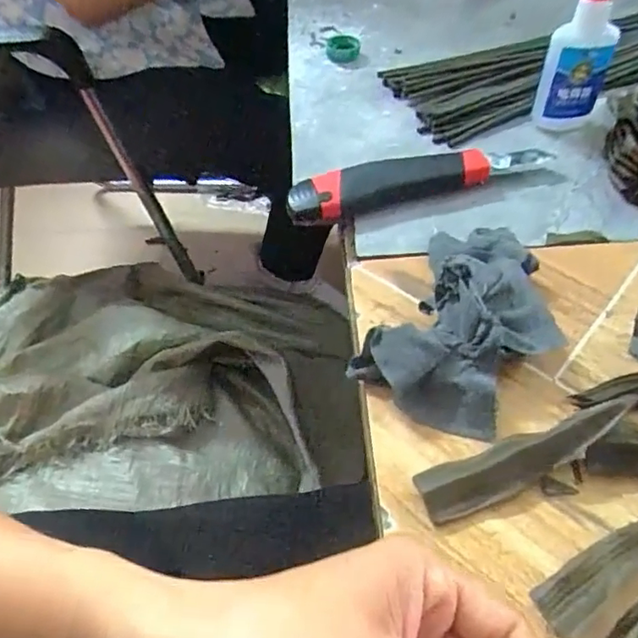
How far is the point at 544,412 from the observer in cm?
28.9

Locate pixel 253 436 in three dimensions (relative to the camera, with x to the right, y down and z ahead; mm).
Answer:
(-97, 173, 837)

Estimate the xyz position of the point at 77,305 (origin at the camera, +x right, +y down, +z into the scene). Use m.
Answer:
(-0.442, -0.026, 1.040)

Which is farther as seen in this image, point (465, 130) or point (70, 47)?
point (70, 47)

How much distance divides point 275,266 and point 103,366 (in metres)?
0.384

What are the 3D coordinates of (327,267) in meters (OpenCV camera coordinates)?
(0.015, -0.097, 1.078)

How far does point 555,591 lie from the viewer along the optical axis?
236 millimetres

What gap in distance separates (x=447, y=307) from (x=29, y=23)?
708 mm

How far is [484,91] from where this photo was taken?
0.459 metres

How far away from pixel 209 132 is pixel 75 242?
0.778 meters

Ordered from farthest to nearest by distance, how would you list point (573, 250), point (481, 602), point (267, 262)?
point (267, 262) → point (573, 250) → point (481, 602)

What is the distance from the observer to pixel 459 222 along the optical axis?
1.250 feet

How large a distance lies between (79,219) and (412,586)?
1448mm

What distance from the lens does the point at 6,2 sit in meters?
0.726

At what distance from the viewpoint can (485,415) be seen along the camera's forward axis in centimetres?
28.2

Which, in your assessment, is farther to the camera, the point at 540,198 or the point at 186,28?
the point at 186,28

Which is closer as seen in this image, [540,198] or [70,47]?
[540,198]

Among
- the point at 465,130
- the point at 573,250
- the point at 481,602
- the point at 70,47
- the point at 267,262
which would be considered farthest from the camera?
the point at 267,262

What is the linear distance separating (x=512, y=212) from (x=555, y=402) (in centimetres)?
14.4

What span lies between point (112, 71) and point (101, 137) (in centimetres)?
9.6

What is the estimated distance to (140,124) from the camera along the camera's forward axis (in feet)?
2.754

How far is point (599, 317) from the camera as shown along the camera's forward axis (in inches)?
12.76

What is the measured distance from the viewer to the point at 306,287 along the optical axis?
110.5cm
